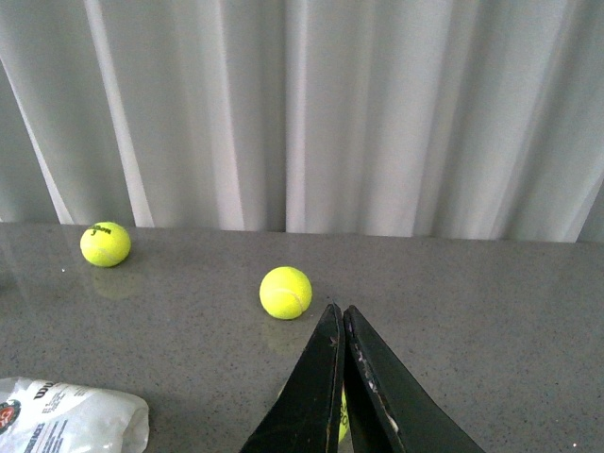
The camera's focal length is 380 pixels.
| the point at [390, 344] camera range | 46.1 cm |
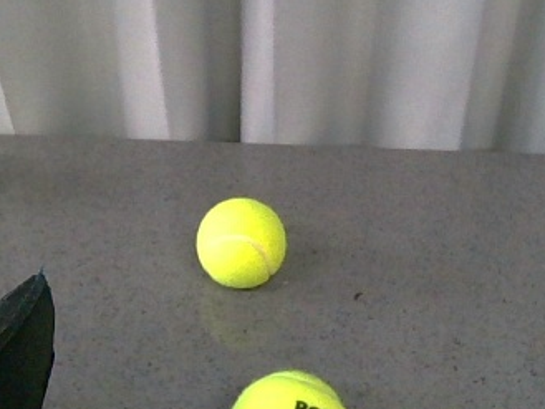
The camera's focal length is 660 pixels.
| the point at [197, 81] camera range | 67.1 cm |
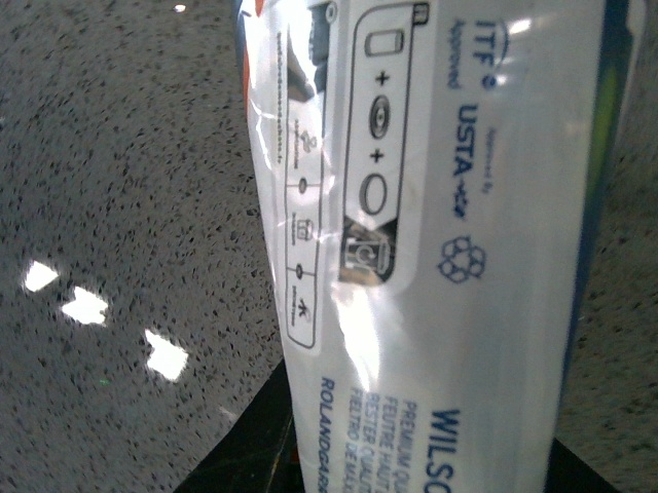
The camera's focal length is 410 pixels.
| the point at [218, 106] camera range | 15.3 cm |
